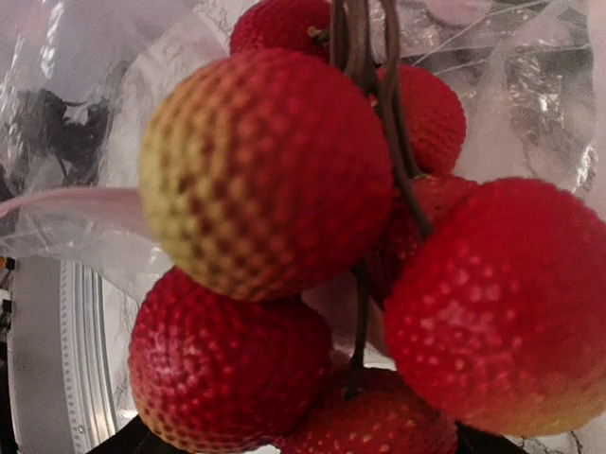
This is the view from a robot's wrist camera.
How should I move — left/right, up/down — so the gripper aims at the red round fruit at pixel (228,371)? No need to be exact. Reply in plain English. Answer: Needs 1 centimetre to the left and 5 centimetres up to point at the red round fruit at pixel (228,371).
